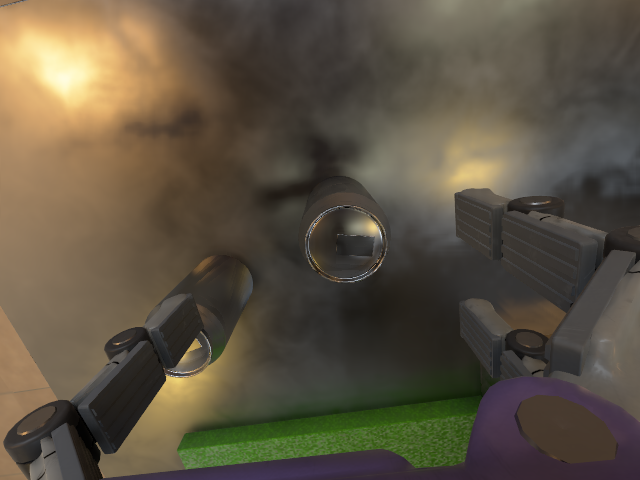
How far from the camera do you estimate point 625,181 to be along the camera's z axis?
289mm

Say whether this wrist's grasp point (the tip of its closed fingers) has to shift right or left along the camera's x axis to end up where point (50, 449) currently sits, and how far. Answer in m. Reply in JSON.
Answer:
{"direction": "left", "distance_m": 0.068}

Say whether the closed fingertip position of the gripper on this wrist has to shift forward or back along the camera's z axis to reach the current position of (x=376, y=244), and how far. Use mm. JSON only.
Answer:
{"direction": "forward", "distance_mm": 46}

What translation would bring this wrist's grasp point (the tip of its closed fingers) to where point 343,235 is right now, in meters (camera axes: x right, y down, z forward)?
(0.013, -0.027, 0.043)

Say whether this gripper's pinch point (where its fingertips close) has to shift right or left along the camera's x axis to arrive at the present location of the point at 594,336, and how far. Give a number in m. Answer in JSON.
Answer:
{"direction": "right", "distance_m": 0.036}

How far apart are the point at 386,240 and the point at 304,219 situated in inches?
2.17

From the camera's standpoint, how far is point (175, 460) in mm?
427

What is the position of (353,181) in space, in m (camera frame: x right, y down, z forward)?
(0.029, -0.051, 0.256)

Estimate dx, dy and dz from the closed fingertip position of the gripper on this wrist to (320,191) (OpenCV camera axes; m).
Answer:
(-0.001, -0.062, 0.080)

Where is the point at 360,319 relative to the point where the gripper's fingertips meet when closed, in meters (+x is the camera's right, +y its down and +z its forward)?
(0.046, 0.068, 0.200)

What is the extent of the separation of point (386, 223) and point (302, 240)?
57 mm

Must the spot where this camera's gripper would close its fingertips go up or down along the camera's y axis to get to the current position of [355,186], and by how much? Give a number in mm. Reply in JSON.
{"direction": "up", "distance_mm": 66}

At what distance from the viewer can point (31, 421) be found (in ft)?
0.27

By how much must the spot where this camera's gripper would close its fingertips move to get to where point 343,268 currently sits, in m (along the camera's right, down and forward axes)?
(0.014, -0.006, 0.052)

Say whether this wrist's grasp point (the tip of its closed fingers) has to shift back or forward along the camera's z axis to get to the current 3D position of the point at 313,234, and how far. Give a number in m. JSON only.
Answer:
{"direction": "forward", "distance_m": 0.044}

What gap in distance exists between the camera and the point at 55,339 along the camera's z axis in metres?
0.36

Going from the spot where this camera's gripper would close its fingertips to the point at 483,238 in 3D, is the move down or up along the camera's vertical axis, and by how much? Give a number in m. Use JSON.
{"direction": "up", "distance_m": 0.025}

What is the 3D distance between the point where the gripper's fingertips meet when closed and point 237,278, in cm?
16.1

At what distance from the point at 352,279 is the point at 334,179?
9.9 centimetres

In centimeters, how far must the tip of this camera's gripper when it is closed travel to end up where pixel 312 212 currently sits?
6.4
